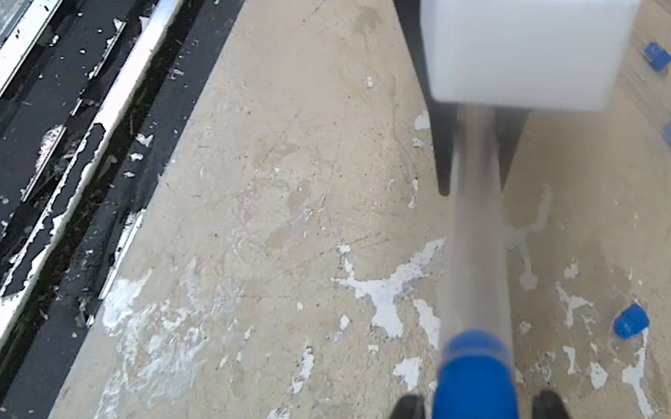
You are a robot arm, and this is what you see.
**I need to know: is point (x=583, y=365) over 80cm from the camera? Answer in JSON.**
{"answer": false}

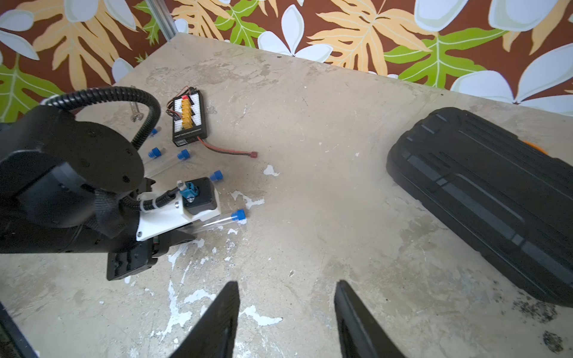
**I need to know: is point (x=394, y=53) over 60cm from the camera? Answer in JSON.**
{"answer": false}

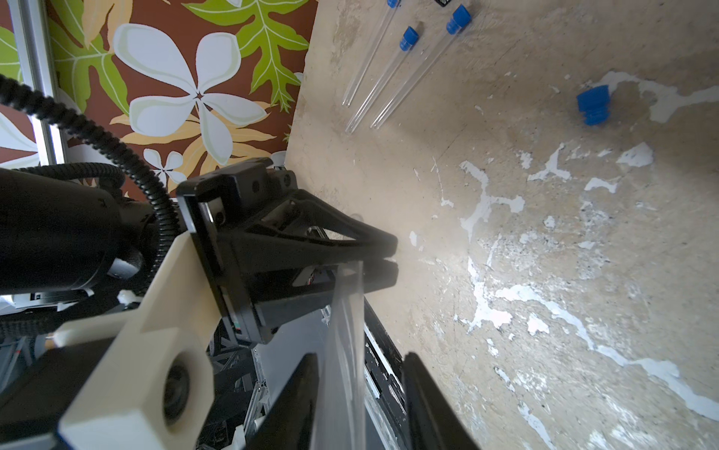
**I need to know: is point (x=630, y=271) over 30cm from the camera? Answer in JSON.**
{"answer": false}

